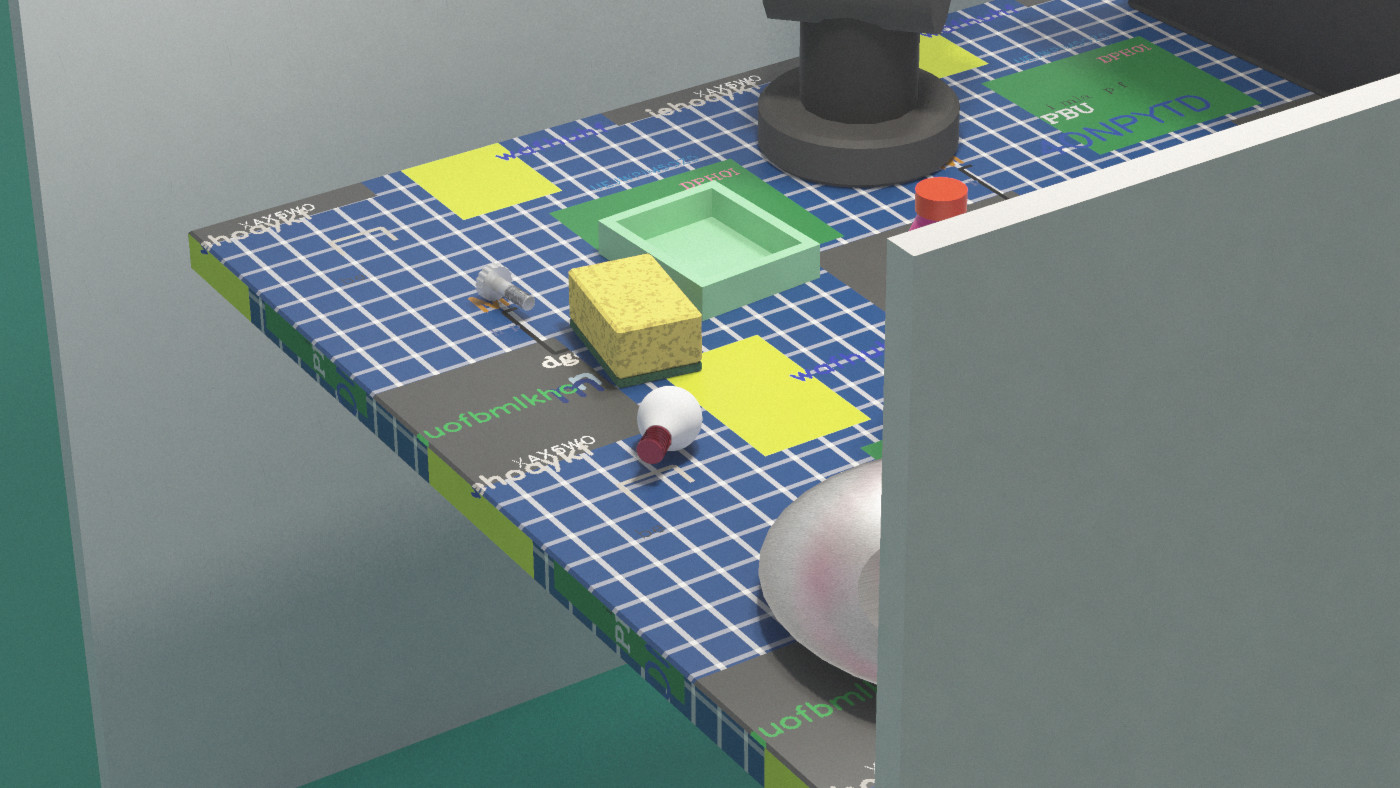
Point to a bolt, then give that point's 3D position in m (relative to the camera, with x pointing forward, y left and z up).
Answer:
(501, 286), at (2.179, 0.124, 0.067)

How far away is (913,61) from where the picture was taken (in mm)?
2328

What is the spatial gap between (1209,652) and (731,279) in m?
0.526

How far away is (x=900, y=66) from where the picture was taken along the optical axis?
7.600 ft

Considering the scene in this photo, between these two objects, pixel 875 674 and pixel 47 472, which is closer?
pixel 875 674

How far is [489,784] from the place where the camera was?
2855mm

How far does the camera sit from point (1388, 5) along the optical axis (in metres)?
2.254

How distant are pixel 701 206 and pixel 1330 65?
0.461 meters

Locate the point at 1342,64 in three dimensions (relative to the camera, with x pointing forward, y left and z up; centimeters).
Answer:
(237.6, -43.9, 22.5)

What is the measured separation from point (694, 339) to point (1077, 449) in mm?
513

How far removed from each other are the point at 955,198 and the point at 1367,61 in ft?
1.584

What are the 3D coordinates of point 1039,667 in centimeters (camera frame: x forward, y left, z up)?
(167.8, -16.4, -13.2)

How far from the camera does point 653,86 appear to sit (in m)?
2.744

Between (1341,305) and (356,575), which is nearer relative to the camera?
(1341,305)

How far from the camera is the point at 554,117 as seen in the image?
2.703m

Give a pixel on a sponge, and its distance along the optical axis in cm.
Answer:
(635,320), 208.8 cm

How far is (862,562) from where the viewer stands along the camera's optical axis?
6.315ft

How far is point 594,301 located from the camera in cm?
211.1

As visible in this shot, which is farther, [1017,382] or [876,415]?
[876,415]
